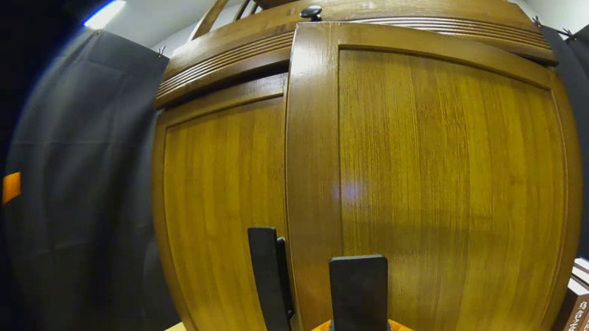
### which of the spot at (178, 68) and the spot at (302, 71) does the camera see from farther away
The spot at (178, 68)

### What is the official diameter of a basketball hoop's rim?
18 inches (about 46 cm)

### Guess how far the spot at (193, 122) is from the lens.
0.323 meters

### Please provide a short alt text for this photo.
A gripper is positioned in front of a wooden cabinet with panelled doors.

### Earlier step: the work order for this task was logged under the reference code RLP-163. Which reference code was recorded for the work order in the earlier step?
RLP-163

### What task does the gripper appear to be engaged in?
Opening or closing a cabinet door

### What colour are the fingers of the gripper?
Black

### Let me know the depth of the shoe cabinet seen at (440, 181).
0.181 meters

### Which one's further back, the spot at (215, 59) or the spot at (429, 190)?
The spot at (215, 59)

